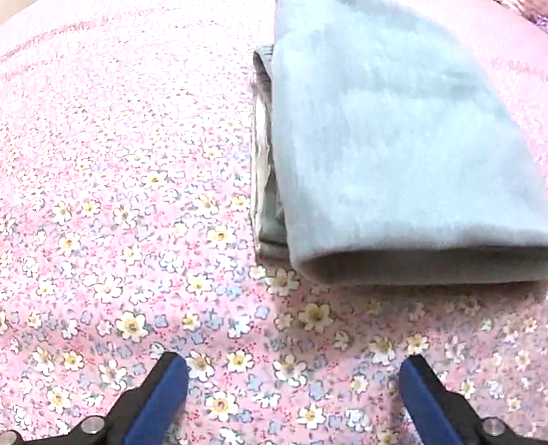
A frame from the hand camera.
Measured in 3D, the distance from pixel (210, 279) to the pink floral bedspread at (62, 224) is 8.1 cm.
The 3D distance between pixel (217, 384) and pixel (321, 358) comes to 4.1 cm.
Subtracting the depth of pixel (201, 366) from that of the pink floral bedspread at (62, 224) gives 2.4 cm.
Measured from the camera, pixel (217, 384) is 11.0 cm away.
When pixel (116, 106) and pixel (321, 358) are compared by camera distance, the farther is pixel (116, 106).
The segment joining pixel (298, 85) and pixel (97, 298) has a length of 11.9 cm.
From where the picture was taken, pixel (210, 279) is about 13.0 cm away.
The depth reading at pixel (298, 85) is 12.7 cm.
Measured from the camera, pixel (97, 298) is 12.1 cm away.
